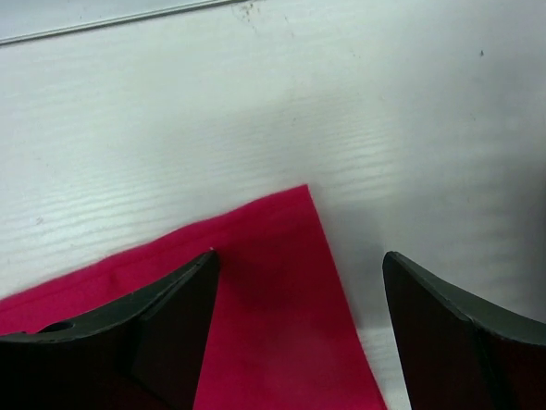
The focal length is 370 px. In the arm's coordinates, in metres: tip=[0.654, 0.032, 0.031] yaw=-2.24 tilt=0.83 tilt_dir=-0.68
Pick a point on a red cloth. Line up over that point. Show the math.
Red cloth: at (287, 369)
Where the gripper would land: (300, 255)
Gap right in the picture ≈ -0.006 m
Gap up in the picture ≈ -0.053 m
Picture right, in the arm's axes = (cos(yaw), sin(yaw)) = (cos(-2.24), sin(-2.24)) = (-0.620, -0.784)
Picture up, in the arm's axes = (-sin(yaw), cos(yaw)) = (0.784, -0.620)
Move = gap right × picture right + gap up × picture up = -0.006 × (-0.620, -0.784) + (-0.053) × (0.784, -0.620) = (-0.038, 0.038) m
New position = tip + move = (0.654, 0.032) + (-0.038, 0.038) = (0.616, 0.070) m
Length of the move = √((-0.038)² + 0.038²) = 0.054 m
Lined up to begin with (within 0.02 m)? 0.054 ≥ 0.02, so no
